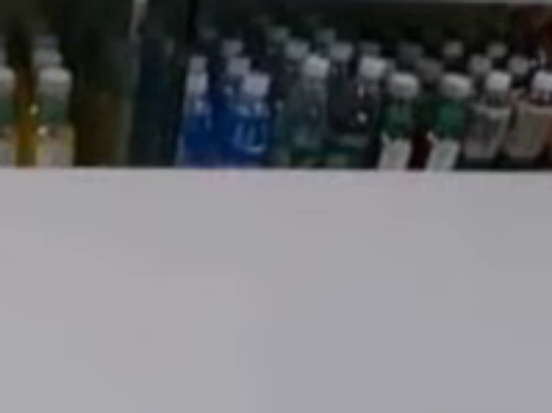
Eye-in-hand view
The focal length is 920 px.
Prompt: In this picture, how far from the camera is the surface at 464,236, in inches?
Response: About 17.1 inches.

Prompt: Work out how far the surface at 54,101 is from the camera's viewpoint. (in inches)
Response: Roughly 44.3 inches.

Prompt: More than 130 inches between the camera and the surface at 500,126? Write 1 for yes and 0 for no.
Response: 0

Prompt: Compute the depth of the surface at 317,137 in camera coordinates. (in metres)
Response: The camera is 1.288 metres from the surface at 317,137.

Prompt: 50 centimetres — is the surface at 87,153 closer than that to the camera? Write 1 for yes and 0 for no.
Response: 0

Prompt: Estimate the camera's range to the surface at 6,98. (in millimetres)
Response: Estimated at 1097 millimetres.

